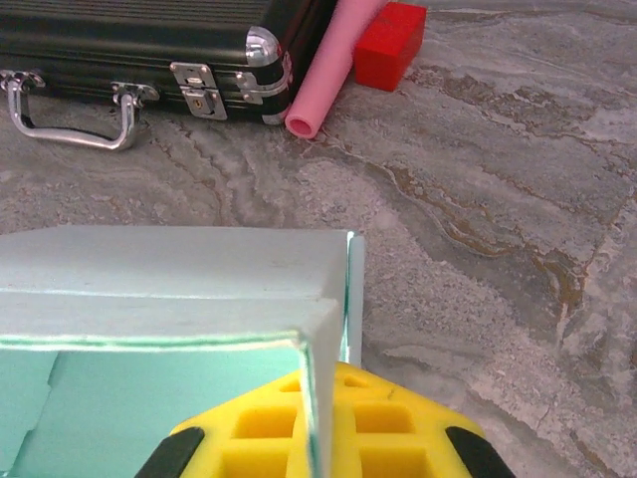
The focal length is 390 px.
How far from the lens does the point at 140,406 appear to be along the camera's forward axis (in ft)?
0.57

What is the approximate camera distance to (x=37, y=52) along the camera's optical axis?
256 mm

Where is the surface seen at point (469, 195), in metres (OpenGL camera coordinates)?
(0.086, 0.025, -0.223)

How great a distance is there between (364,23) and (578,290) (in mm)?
219

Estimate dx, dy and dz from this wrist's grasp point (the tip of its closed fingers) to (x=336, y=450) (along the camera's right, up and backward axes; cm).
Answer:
(0.1, 0.4, 3.6)

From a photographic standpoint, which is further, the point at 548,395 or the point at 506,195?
the point at 506,195

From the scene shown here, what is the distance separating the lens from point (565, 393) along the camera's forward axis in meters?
0.17

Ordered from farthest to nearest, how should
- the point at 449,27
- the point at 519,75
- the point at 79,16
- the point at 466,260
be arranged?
the point at 449,27
the point at 519,75
the point at 79,16
the point at 466,260

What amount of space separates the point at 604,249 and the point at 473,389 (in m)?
0.10

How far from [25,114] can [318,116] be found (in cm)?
21.6

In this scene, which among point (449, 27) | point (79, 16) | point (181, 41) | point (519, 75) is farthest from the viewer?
point (449, 27)

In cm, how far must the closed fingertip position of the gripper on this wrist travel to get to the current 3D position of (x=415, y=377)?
9.5

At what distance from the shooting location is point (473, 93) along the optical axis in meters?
0.27

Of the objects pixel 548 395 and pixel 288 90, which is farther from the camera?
pixel 288 90

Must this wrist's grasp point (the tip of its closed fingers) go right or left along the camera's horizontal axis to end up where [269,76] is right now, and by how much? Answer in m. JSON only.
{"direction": "left", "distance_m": 0.030}

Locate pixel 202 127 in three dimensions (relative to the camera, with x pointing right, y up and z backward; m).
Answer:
(-0.083, 0.079, -0.275)

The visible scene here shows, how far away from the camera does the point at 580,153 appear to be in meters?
0.23

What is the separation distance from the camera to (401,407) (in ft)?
0.23

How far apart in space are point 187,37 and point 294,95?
7.0cm

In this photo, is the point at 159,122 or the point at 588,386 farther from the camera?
the point at 159,122

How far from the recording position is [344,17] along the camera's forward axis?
27.2 centimetres

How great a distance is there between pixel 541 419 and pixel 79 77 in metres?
0.34

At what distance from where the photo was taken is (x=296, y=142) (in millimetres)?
258

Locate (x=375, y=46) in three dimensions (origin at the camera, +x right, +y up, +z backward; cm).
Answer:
(3.7, 12.8, -25.6)

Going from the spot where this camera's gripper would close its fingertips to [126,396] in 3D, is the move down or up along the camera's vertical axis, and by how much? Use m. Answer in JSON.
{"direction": "down", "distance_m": 0.037}

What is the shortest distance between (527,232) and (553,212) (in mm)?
21

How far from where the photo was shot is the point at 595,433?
0.16m
